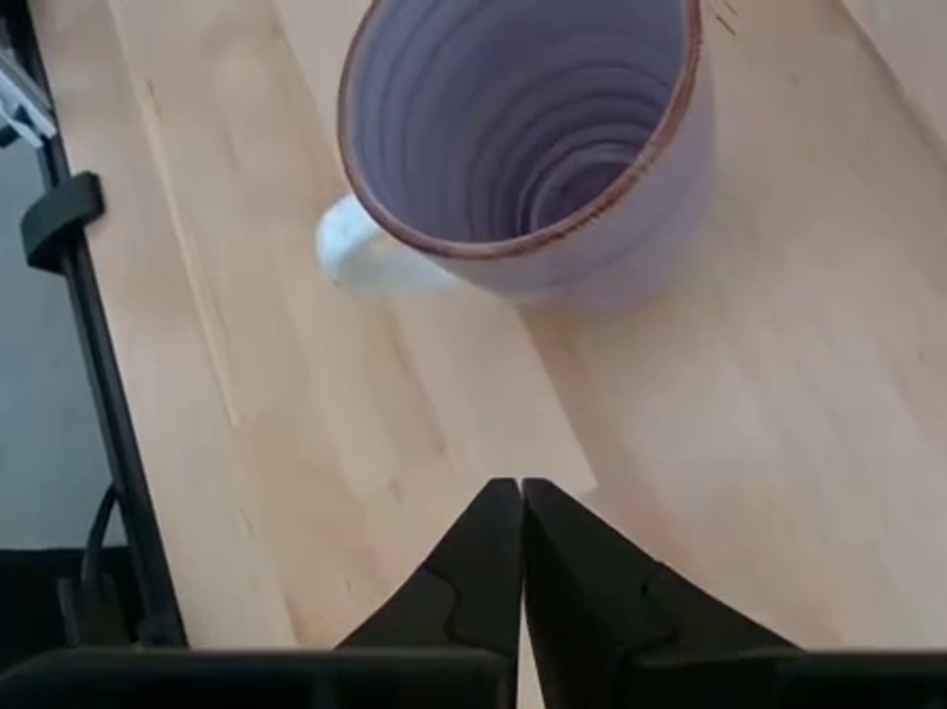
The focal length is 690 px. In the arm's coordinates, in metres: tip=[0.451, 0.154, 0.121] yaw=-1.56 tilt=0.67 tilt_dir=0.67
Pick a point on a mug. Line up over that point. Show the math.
Mug: at (548, 141)
Where the gripper would land: (668, 500)
Offset right in the picture ≈ -0.024 m
Offset up in the picture ≈ 0.109 m
Picture right, in the arm's axes = (cos(yaw), sin(yaw)) = (cos(-1.56), sin(-1.56)) = (0.011, -1.000)
Picture up, in the arm's axes = (-sin(yaw), cos(yaw)) = (1.000, 0.011)
Move = offset right × picture right + offset up × picture up = -0.024 × (0.011, -1.000) + 0.109 × (1.000, 0.011) = (0.109, 0.025) m
Target = tip + move = (0.451, 0.154) + (0.109, 0.025) = (0.560, 0.179) m
Length of the move = √(0.109² + 0.025²) = 0.112 m
Already lined up (within 0.02 m)? 0.112 ≥ 0.02, so no
